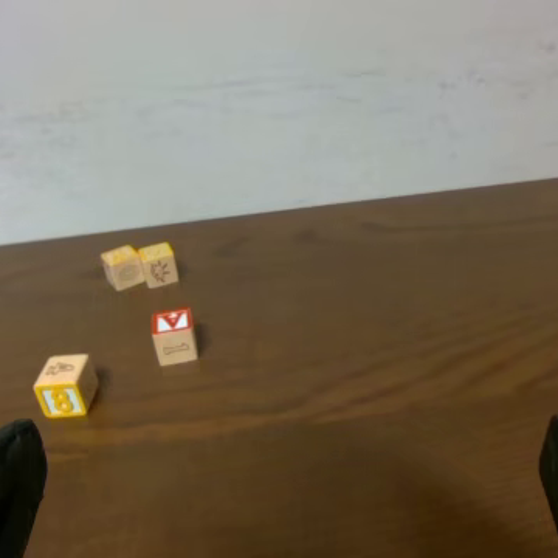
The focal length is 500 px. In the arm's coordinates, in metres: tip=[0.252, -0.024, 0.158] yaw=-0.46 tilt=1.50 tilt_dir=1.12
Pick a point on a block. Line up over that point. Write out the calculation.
Block: at (64, 386)
Going straight down, the gripper lands: below the picture
Gap right in the picture ≈ -0.161 m
Gap up in the picture ≈ 0.188 m
Picture right, in the arm's axes = (cos(yaw), sin(yaw)) = (cos(-0.46), sin(-0.46)) = (0.896, -0.444)
Picture up, in the arm's axes = (-sin(yaw), cos(yaw)) = (0.444, 0.896)
Move = gap right · picture right + gap up · picture up = -0.161 · (0.896, -0.444) + 0.188 · (0.444, 0.896) = (-0.061, 0.240) m
Goal = tip + move = (0.252, -0.024) + (-0.061, 0.240) = (0.191, 0.216) m
Distance to move = √((-0.061)² + 0.240²) = 0.248 m
Already lined up (within 0.02 m)? 0.248 ≥ 0.02, so no
